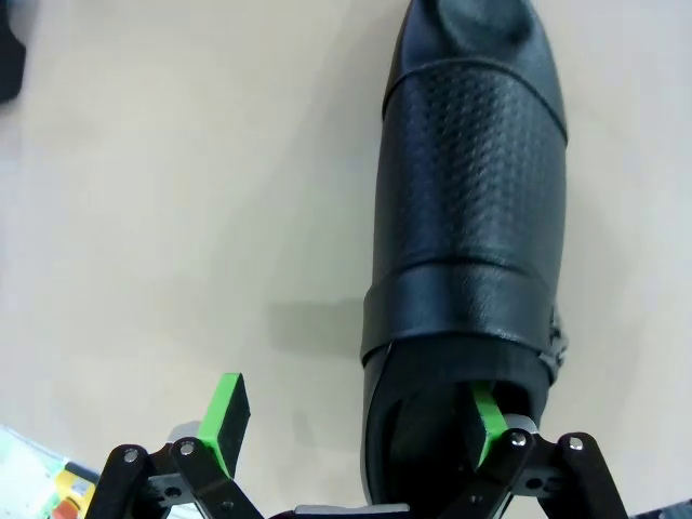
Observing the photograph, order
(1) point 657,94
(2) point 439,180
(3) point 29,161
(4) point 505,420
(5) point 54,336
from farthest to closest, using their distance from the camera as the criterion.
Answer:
(5) point 54,336
(3) point 29,161
(1) point 657,94
(2) point 439,180
(4) point 505,420

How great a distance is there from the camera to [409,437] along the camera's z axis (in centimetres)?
12.4

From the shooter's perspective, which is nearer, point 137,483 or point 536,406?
point 137,483

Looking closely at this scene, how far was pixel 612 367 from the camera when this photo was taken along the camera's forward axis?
20.0 cm

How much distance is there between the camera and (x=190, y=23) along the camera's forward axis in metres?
0.173

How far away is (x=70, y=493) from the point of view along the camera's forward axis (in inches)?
17.01

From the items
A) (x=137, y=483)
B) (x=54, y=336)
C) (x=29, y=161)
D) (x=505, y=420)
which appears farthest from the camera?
(x=54, y=336)

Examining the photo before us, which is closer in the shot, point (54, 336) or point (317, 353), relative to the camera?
point (317, 353)

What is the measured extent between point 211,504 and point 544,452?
8.8cm

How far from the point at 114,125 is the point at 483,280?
213 mm

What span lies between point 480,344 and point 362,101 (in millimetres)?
128

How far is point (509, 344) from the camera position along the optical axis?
0.107 m

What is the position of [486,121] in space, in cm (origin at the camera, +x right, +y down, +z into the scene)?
(5.0, -5.2, 12.8)

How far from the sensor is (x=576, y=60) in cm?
15.7

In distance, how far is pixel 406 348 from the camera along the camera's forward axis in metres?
0.113

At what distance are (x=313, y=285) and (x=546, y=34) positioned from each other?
18.1cm

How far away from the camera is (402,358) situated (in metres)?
0.113

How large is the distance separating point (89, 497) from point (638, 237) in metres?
0.719

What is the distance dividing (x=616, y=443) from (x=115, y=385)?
1.205 ft

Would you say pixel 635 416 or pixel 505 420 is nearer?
pixel 505 420

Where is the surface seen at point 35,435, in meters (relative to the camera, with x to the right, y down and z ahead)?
(-0.319, 0.173, 0.288)

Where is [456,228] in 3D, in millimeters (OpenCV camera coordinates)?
(35, -12, 121)

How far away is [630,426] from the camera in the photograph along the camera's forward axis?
0.690ft
